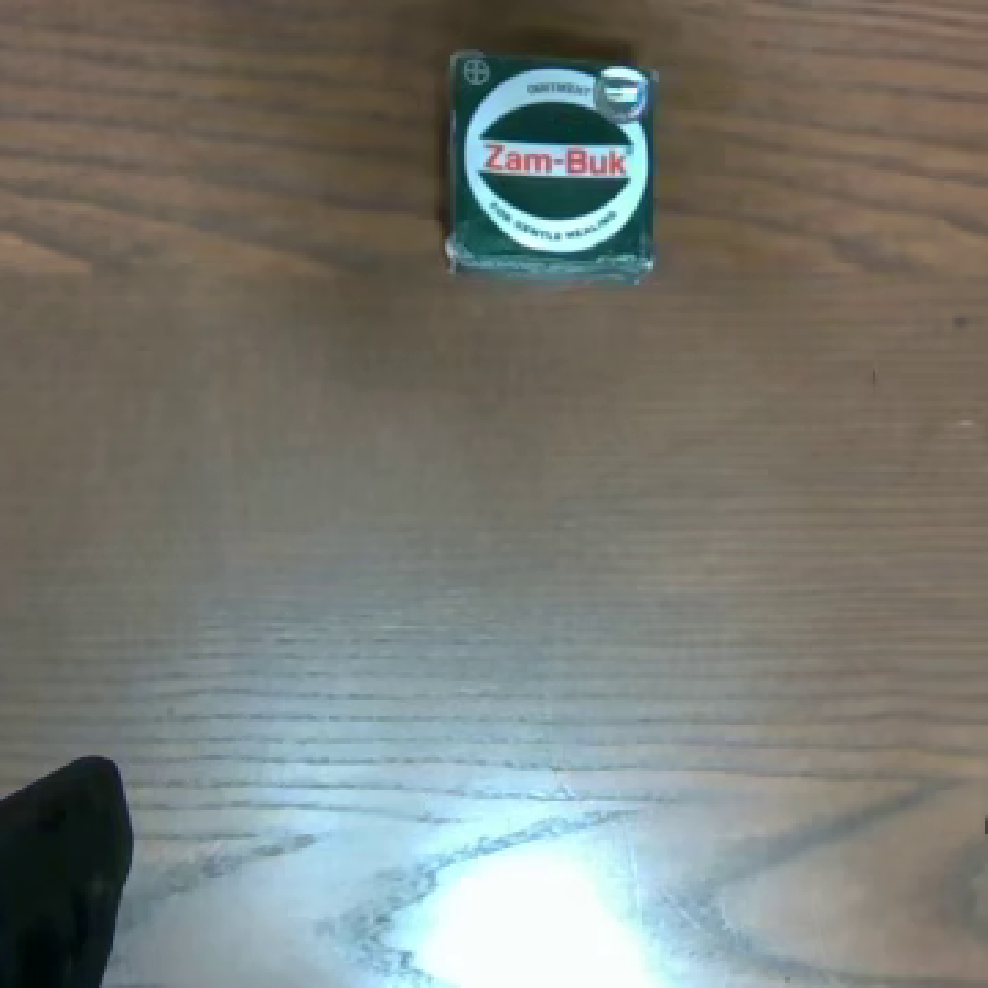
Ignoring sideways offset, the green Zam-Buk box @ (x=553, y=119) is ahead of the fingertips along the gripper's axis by 221 millimetres.
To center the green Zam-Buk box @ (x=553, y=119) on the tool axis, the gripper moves 1 millimetre left and 56 millimetres up.
